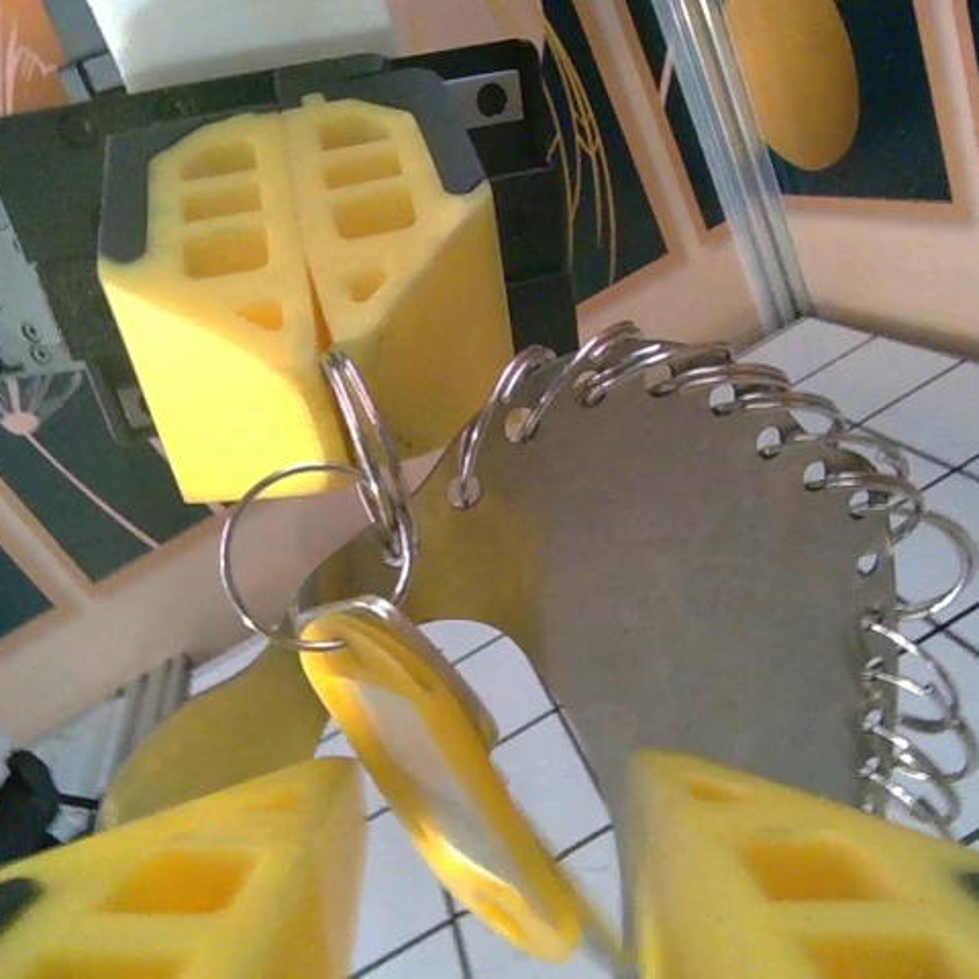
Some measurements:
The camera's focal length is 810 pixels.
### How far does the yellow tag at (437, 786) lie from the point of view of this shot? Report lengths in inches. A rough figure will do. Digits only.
4

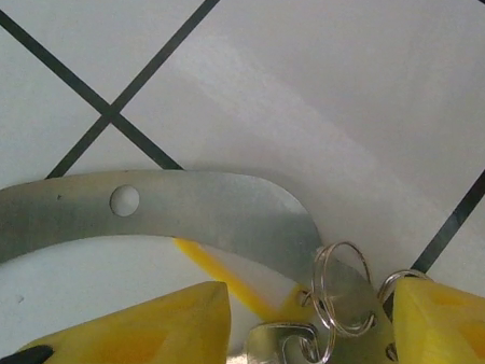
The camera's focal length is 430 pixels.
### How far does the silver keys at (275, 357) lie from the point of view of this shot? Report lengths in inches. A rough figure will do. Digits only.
4

